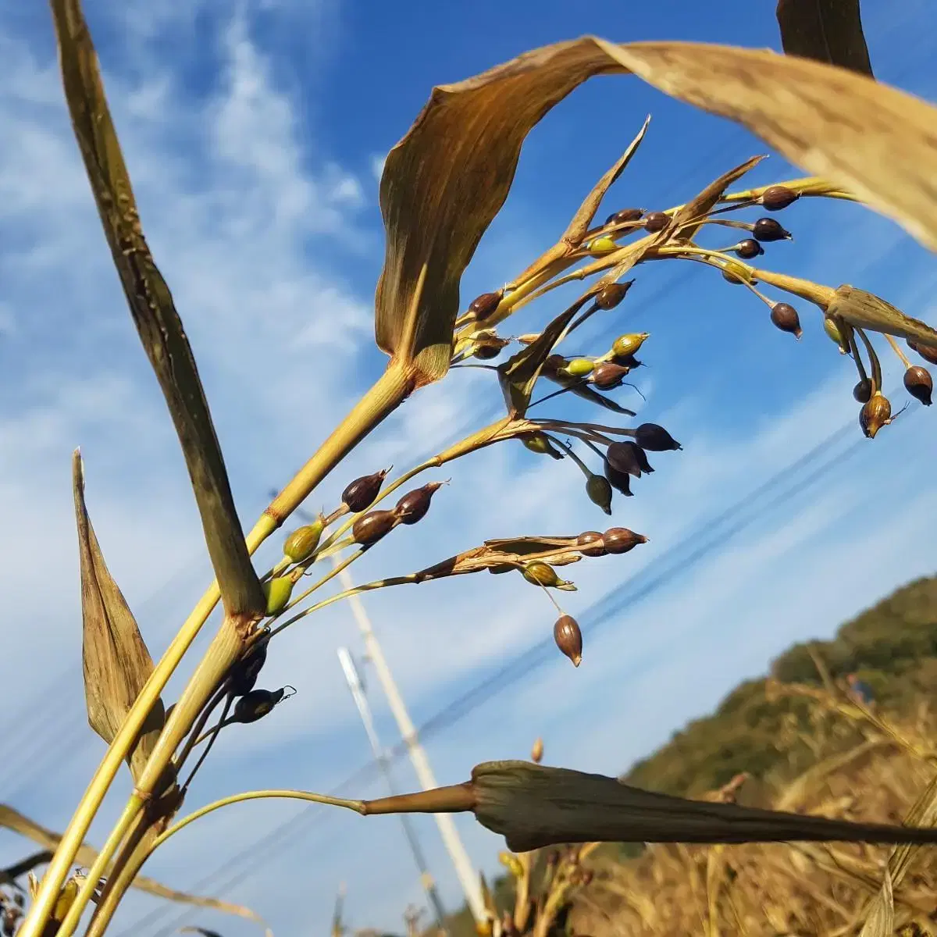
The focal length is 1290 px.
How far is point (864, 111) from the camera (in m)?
0.17
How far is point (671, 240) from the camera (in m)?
0.28
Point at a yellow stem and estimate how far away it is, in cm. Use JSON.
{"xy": [257, 796], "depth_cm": 24.5}
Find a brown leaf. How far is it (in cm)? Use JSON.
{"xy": [460, 192], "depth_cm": 25.3}
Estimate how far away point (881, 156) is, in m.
0.16
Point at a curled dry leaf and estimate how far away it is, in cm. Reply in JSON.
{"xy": [108, 641], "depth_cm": 27.2}
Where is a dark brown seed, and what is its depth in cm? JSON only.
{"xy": [247, 670], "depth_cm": 24.2}
